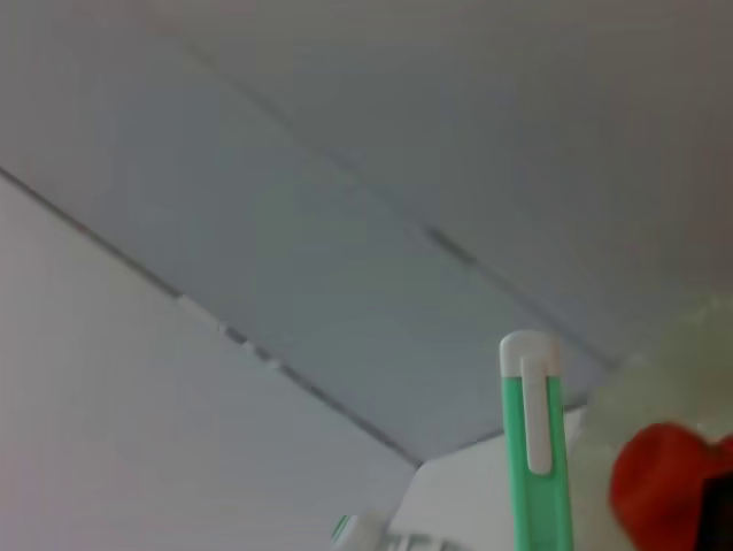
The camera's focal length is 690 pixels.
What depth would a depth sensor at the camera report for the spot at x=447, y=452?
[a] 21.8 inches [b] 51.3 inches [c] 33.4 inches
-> c
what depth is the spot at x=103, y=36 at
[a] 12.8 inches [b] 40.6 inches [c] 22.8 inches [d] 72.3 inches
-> c
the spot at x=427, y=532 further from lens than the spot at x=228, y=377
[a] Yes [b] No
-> b
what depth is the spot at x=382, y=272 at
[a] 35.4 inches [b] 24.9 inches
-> b
